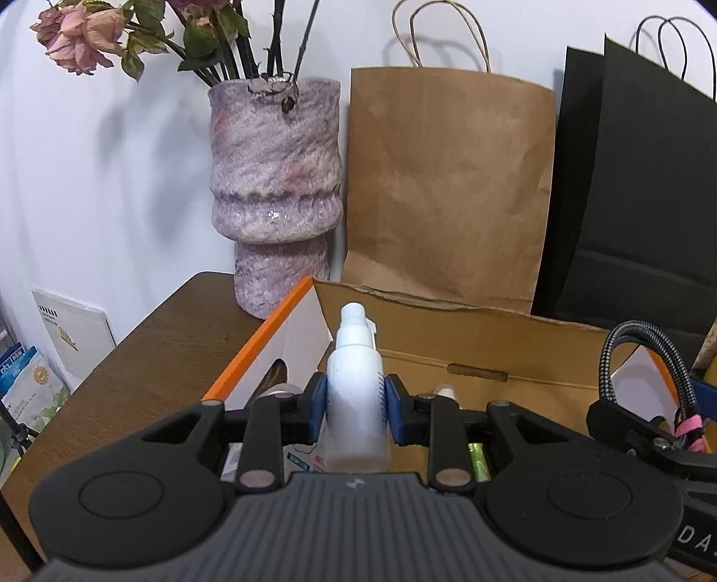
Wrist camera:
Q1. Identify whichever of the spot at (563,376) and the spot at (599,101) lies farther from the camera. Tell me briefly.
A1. Farther: the spot at (563,376)

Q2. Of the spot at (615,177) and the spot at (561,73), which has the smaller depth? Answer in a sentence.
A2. Pretty sure it's the spot at (615,177).

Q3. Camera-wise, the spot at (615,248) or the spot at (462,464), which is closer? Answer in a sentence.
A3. It's the spot at (462,464).

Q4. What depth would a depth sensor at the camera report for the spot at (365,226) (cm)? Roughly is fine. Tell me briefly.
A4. Somewhere near 34 cm.

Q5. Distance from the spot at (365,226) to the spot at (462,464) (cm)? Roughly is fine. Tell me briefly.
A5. 30 cm

